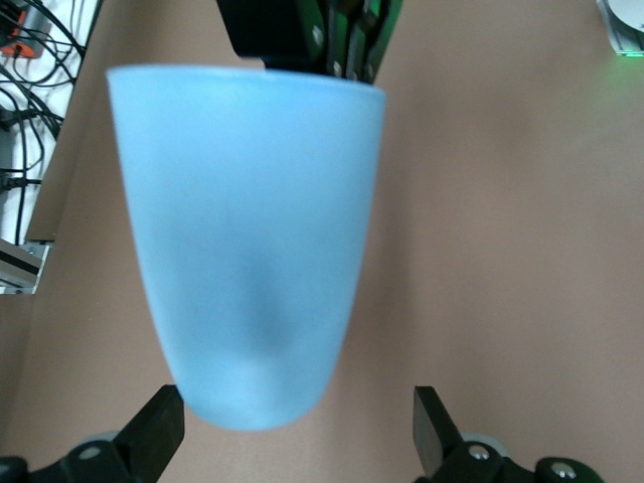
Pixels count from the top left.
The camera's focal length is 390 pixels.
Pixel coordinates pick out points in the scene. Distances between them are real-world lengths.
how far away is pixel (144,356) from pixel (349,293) I get 0.414 metres.
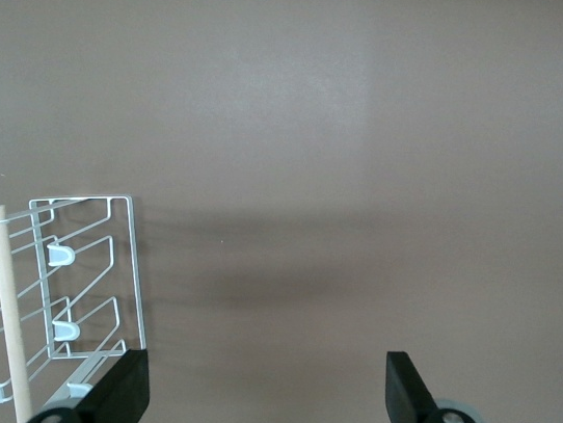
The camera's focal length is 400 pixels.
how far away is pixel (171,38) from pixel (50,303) I get 0.400 metres.
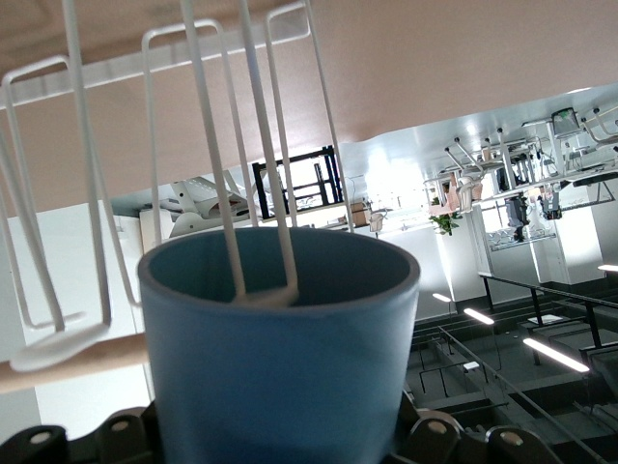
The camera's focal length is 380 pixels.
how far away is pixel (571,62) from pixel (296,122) I get 0.313 metres.
